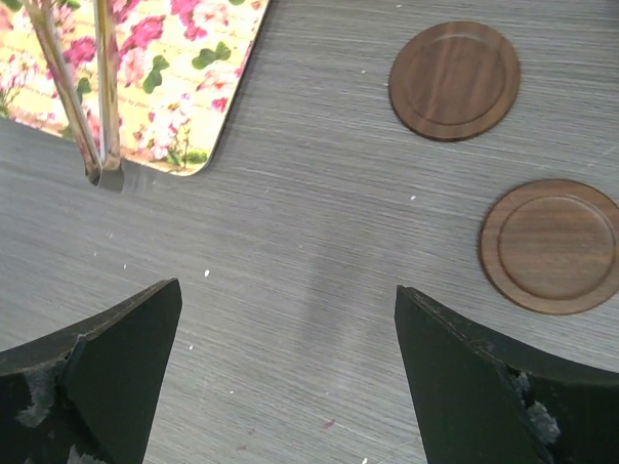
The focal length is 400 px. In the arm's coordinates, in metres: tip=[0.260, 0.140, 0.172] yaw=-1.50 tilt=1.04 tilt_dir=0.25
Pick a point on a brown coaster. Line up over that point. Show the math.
Brown coaster: at (456, 76)
Spot straight below the gripper: (349, 298)
Offset right in the image ≈ 0.081 m
Offset up in the image ≈ 0.159 m
Image right, in the arm's axes = (cos(yaw), sin(yaw)) = (cos(-1.50), sin(-1.50)) = (0.071, -0.997)
Image up, in the arm's axes = (-sin(yaw), cos(yaw)) = (0.997, 0.071)
Move = offset right * image right + offset up * image up = 0.081 * (0.071, -0.997) + 0.159 * (0.997, 0.071) = (0.164, -0.069) m
New position = tip + move = (0.260, 0.140) + (0.164, -0.069) = (0.424, 0.071) m
Distance to move = sqrt(0.164^2 + (-0.069)^2) = 0.178 m
Already lined up (within 0.02 m)? 0.178 >= 0.02, so no
